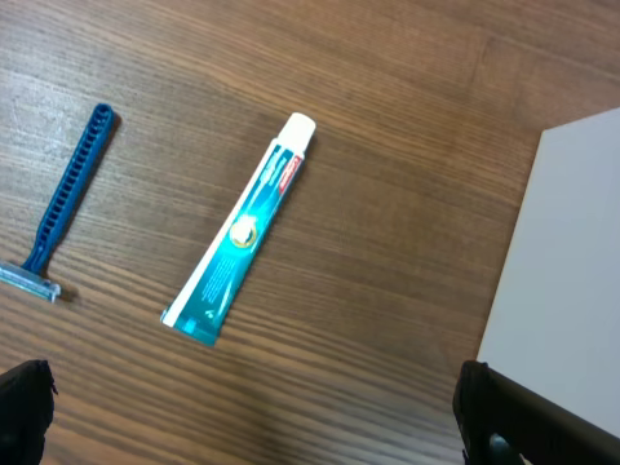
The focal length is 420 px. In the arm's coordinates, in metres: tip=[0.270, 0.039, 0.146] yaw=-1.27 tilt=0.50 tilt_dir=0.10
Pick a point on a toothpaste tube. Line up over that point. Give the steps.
Toothpaste tube: at (194, 315)
Going straight down, the gripper lands at: (226, 298)
Error right in the image ~ -0.018 m
Error up in the image ~ -0.010 m
Image right, in the arm's axes = (cos(yaw), sin(yaw)) = (cos(-1.27), sin(-1.27)) = (0.296, -0.955)
Image up, in the arm's axes = (-sin(yaw), cos(yaw)) = (0.955, 0.296)
Move = error right * image right + error up * image up = -0.018 * (0.296, -0.955) + (-0.010) * (0.955, 0.296) = (-0.015, 0.014) m
Target = tip + move = (0.270, 0.039) + (-0.015, 0.014) = (0.255, 0.053) m
Distance to move = sqrt((-0.015)**2 + 0.014**2) = 0.021 m
Lined up to begin with (within 0.02 m)? 0.021 >= 0.02, so no
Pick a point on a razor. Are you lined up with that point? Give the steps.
Razor: at (21, 277)
Going straight down, the gripper lands at: (226, 298)
Error right in the image ~ -0.110 m
Error up in the image ~ 0.012 m
Image right, in the arm's axes = (cos(yaw), sin(yaw)) = (cos(-1.27), sin(-1.27)) = (0.296, -0.955)
Image up, in the arm's axes = (-sin(yaw), cos(yaw)) = (0.955, 0.296)
Move = error right * image right + error up * image up = -0.110 * (0.296, -0.955) + 0.012 * (0.955, 0.296) = (-0.021, 0.109) m
Target = tip + move = (0.270, 0.039) + (-0.021, 0.109) = (0.249, 0.148) m
Distance to move = sqrt((-0.021)**2 + 0.109**2) = 0.111 m
Lined up (within 0.02 m)? 0.111 >= 0.02, so no
